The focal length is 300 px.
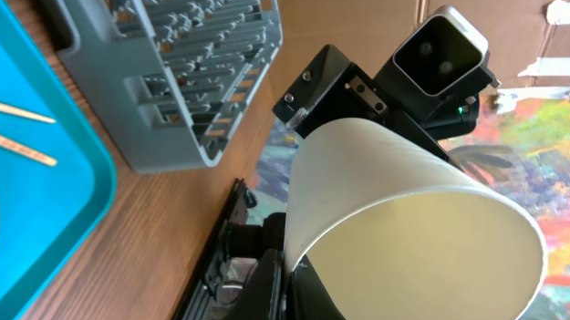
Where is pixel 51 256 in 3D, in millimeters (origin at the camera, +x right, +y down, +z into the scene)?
(-209, 87, 263)

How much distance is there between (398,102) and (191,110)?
263 millimetres

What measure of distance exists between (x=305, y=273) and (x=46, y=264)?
0.946ft

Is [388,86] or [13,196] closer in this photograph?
[388,86]

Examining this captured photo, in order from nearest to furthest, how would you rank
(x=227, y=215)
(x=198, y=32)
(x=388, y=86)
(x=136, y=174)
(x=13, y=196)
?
1. (x=388, y=86)
2. (x=13, y=196)
3. (x=136, y=174)
4. (x=198, y=32)
5. (x=227, y=215)

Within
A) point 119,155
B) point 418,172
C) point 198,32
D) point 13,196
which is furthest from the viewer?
point 198,32

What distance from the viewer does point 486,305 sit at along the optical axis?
101 mm

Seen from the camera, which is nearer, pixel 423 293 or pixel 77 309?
pixel 423 293

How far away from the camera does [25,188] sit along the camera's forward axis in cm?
24.9

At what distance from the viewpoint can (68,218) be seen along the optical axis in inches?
11.26

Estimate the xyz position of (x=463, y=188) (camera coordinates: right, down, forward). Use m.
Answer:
(0.044, 0.007, 0.073)

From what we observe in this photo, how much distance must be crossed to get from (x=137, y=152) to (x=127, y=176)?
0.124ft

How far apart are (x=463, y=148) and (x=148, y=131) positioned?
1034 mm

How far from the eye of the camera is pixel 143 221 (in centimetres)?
39.0

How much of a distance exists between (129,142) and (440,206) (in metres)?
0.330

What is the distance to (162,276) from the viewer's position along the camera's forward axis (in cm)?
42.3

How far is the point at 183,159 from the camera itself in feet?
1.137

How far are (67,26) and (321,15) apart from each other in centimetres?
64.8

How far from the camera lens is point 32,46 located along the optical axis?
0.803 feet

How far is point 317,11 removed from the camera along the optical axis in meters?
0.775

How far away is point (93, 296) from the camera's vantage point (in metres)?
0.315

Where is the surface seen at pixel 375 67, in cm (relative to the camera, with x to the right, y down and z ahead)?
(25.2, -26.0, 82.6)

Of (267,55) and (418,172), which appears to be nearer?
(418,172)
